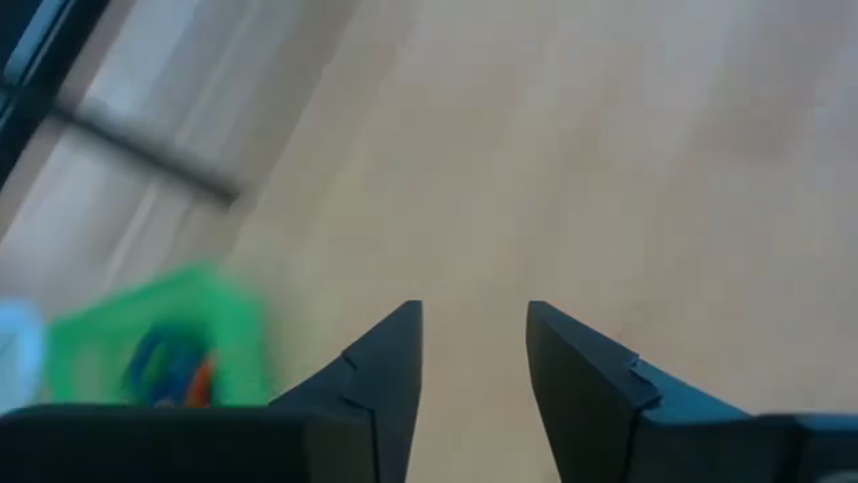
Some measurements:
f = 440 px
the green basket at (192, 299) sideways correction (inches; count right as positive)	-6
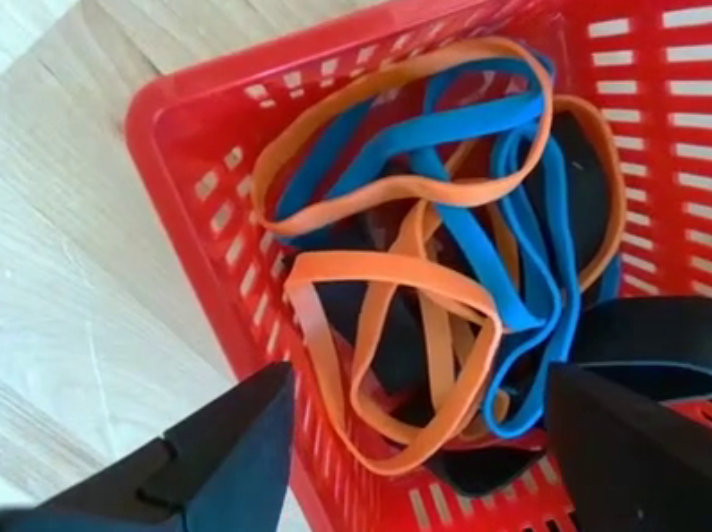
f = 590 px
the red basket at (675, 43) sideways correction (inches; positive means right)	2
